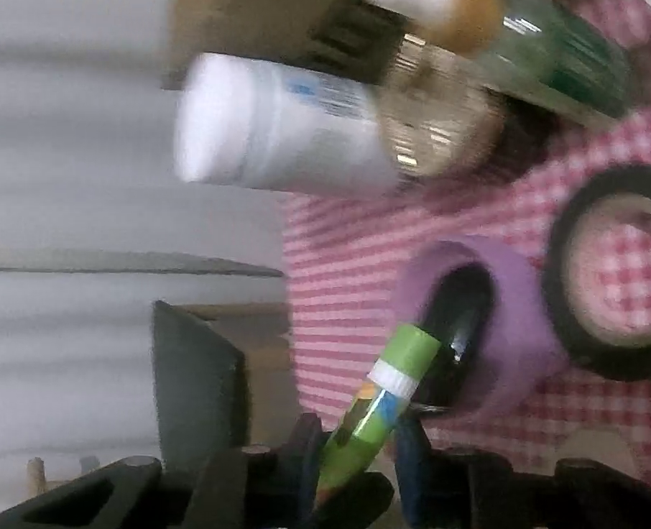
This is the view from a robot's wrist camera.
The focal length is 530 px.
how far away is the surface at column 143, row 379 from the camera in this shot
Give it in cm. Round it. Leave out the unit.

105

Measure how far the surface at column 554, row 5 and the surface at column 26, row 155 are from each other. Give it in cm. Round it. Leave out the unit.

114

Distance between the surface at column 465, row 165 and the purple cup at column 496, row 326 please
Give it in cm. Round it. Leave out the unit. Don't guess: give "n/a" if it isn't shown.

5

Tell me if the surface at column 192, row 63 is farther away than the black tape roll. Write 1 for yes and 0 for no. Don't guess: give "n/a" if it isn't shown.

1

